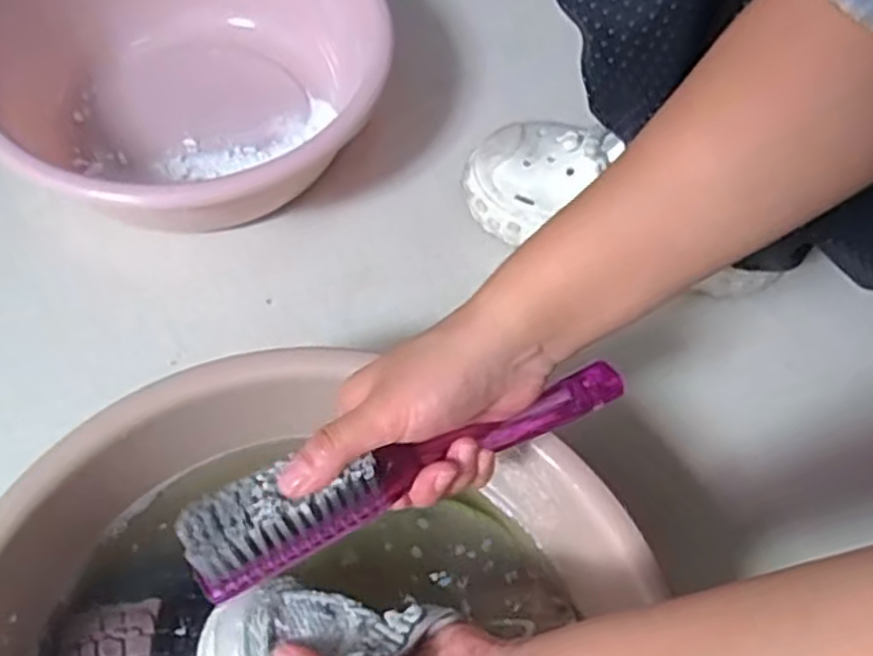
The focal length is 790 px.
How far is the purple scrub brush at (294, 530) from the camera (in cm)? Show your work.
Edges: (189, 567), (600, 361)
Physical size across the line of sight ≈ 21.9 cm
Size in the image = √((600 - 189)² + (567 - 361)²) = 460 px
Distance = focal length · physical size / size in the image = 790 · 21.9 / 460 = 37.6 cm
